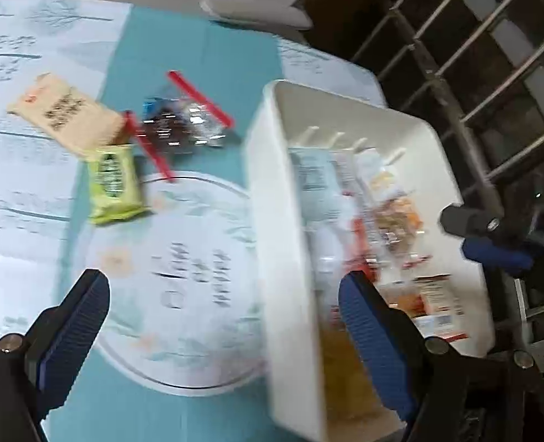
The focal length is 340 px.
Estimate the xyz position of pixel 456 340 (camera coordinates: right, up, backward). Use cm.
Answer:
(21.1, -13.7, -32.6)

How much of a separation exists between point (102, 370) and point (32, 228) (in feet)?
0.44

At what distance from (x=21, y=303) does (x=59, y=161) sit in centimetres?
13.7

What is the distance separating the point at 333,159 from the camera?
14.56 inches

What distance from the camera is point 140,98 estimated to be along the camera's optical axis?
0.33 metres

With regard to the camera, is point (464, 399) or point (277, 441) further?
point (277, 441)

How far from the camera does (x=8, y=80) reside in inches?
10.45

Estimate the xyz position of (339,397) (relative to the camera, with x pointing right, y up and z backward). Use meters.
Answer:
(0.062, -0.151, -0.262)

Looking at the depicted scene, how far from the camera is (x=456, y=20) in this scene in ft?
1.72

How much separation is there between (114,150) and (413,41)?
668 mm

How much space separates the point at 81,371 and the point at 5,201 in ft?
0.53

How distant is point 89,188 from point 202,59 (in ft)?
0.77

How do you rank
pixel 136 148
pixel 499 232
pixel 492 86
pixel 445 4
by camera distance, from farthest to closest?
1. pixel 445 4
2. pixel 492 86
3. pixel 136 148
4. pixel 499 232

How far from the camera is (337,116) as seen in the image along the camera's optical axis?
36.9cm

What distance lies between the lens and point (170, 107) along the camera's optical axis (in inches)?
12.22

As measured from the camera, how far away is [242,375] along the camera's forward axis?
274mm

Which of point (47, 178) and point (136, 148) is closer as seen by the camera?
point (47, 178)

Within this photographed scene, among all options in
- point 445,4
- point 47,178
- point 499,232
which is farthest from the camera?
point 445,4

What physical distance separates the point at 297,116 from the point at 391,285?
0.21 metres

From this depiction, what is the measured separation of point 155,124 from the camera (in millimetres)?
296

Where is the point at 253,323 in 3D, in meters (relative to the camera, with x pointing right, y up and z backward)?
(-0.015, -0.092, -0.297)

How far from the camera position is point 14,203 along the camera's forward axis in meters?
0.23

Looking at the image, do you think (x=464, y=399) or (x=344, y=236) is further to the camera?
(x=344, y=236)
